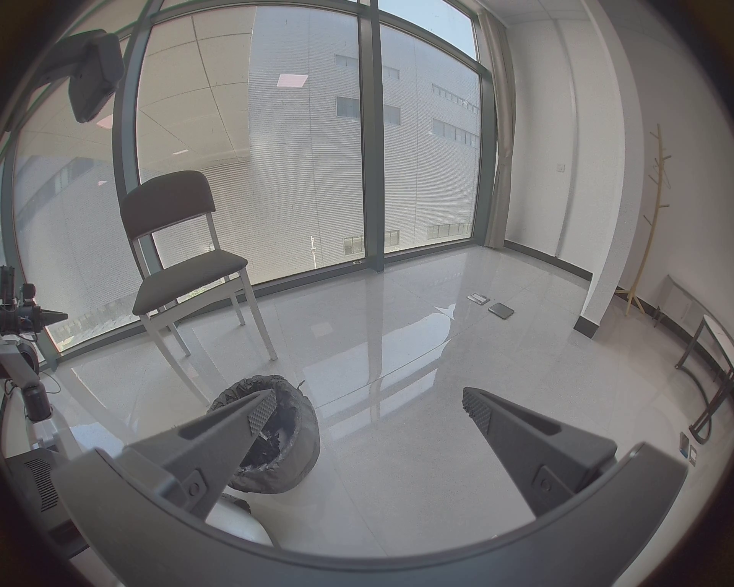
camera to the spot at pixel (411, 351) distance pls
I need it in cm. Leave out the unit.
81.2
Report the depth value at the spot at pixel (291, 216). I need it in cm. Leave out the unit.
119.0
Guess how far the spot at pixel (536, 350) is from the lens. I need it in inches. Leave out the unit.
29.2
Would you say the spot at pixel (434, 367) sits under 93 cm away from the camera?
Yes
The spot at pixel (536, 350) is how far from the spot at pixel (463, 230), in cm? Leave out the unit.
170.9
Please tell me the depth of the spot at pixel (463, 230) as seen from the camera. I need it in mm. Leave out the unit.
2091
